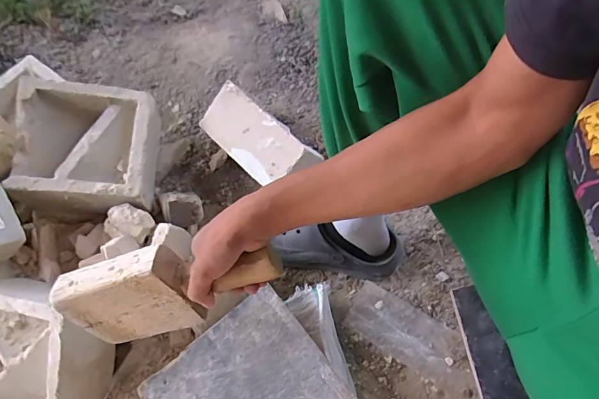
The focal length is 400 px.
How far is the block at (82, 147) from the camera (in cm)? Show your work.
Edge pixels: (2, 182), (155, 182)
True size ≈ 25.9 cm
Size in pixels = 155 − 2 = 153 px
Depth = focal length × true size / size in pixels = 400 × 25.9 / 153 = 67.7 cm
